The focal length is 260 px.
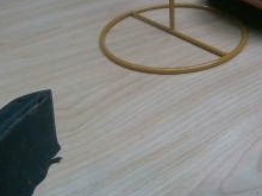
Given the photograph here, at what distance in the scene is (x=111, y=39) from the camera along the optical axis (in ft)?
0.96

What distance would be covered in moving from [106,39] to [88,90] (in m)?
0.09

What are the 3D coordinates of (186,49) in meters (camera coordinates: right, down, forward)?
(0.056, -0.049, 0.257)

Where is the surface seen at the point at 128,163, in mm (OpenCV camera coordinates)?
(-2, 41, 162)

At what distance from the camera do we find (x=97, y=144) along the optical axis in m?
0.18

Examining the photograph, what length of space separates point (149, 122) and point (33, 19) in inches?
10.47

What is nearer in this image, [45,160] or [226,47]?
[45,160]

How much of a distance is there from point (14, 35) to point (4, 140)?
30.3 cm

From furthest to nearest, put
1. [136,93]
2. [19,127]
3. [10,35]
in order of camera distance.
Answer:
[10,35], [136,93], [19,127]

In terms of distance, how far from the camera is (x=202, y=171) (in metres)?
0.15

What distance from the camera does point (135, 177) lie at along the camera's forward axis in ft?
0.50

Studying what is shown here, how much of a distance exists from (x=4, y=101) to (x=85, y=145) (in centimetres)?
9.6

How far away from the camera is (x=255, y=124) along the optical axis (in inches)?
6.78

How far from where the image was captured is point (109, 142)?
0.580ft

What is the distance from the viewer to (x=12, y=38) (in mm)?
327

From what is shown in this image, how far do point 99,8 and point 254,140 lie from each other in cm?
28.9

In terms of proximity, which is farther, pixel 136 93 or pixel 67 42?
pixel 67 42

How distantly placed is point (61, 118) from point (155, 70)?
9.0 cm

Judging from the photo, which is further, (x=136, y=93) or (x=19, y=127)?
(x=136, y=93)

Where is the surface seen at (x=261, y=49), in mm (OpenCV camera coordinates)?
(127, -48, 242)

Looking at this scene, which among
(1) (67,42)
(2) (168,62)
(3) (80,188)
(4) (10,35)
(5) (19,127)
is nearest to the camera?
(5) (19,127)

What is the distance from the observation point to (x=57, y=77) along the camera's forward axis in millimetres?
247

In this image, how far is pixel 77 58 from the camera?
0.886ft
